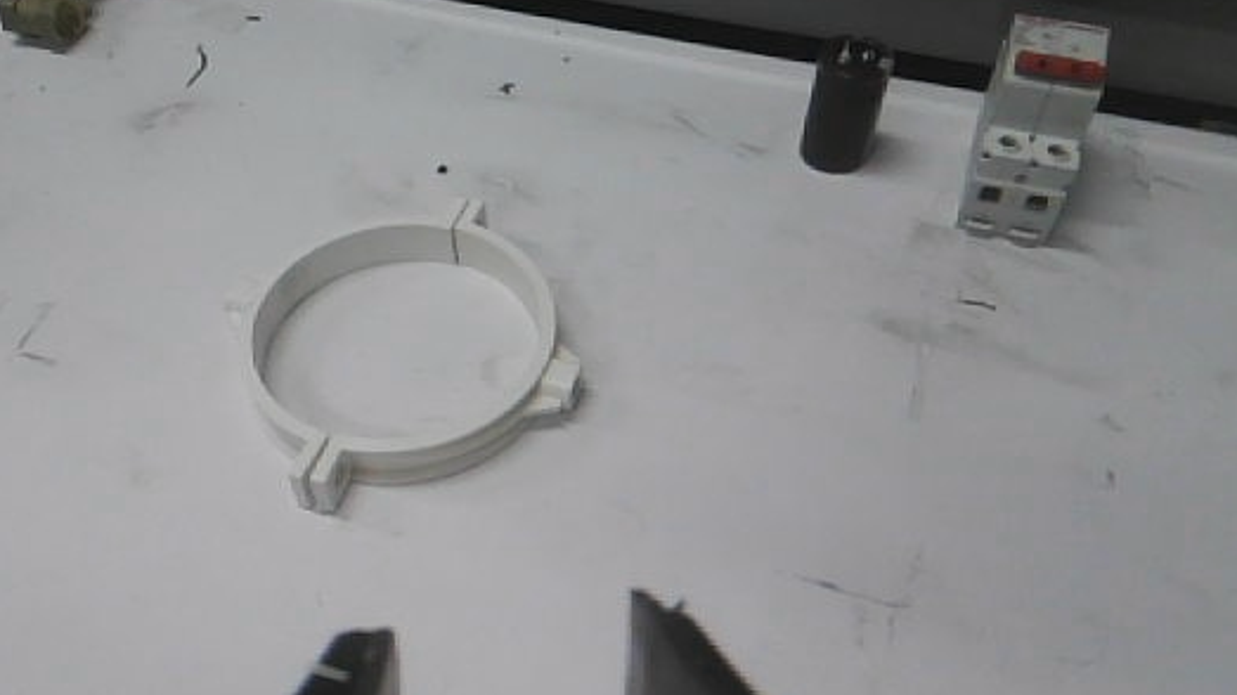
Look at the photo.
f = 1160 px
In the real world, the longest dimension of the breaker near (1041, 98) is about 0.082 meters.
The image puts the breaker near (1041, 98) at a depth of 0.440 meters.
